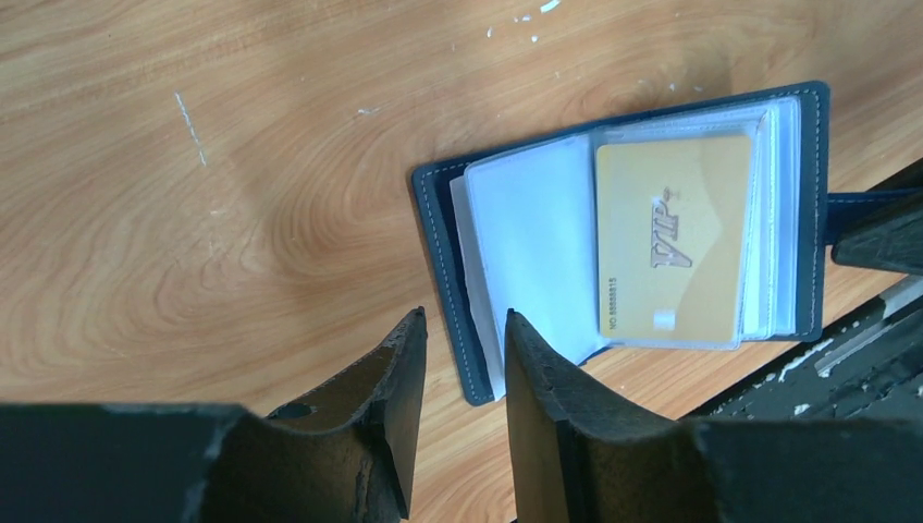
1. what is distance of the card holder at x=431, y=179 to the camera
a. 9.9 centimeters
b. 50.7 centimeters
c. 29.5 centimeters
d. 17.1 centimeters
d
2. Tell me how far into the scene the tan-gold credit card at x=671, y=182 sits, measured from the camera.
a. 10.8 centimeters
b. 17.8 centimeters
b
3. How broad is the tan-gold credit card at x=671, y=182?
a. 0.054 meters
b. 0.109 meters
a
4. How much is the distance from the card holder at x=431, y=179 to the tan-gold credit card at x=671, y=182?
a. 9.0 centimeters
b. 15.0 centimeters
a
